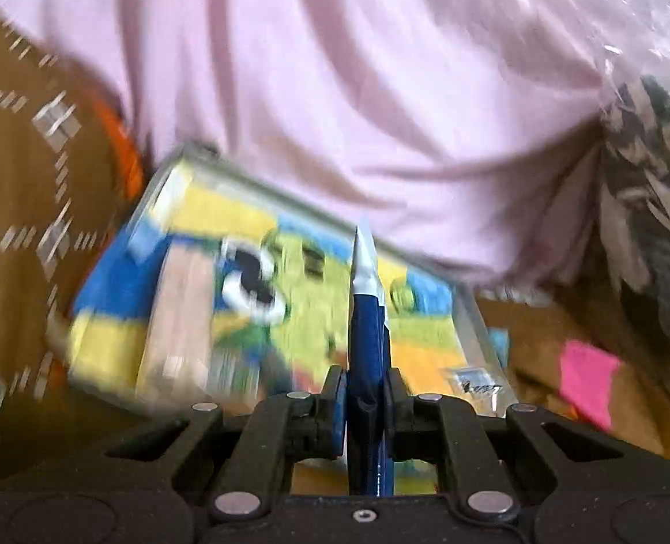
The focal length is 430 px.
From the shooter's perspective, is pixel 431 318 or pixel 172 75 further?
pixel 431 318

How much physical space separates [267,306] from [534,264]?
406 mm

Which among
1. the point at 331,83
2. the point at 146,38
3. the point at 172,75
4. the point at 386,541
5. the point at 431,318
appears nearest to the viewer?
the point at 386,541

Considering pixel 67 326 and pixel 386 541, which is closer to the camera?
pixel 386 541

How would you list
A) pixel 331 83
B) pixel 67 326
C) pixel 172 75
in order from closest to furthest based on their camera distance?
1. pixel 67 326
2. pixel 172 75
3. pixel 331 83

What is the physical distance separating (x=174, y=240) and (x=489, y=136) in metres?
0.35

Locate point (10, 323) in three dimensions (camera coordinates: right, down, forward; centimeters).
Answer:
(-15.3, 2.3, 15.9)

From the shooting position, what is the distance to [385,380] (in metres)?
0.13

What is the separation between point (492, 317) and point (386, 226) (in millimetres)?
156

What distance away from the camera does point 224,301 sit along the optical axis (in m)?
0.31

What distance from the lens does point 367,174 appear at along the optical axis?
1.376 feet

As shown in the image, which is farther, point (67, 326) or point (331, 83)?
point (331, 83)

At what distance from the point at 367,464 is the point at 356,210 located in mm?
334

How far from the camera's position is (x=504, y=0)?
14.72 inches

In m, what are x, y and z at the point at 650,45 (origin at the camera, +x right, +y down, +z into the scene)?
(0.378, -0.281, 0.365)

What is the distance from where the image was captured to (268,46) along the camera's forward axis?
1.098 ft

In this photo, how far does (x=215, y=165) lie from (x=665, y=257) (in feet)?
1.63

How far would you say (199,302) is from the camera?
0.25 metres

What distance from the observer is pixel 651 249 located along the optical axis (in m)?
0.41

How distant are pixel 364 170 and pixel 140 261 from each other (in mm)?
233

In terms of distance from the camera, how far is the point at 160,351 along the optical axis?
0.20m

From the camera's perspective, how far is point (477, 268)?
514mm

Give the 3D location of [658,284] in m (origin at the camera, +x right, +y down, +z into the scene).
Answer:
(0.387, 0.014, 0.413)
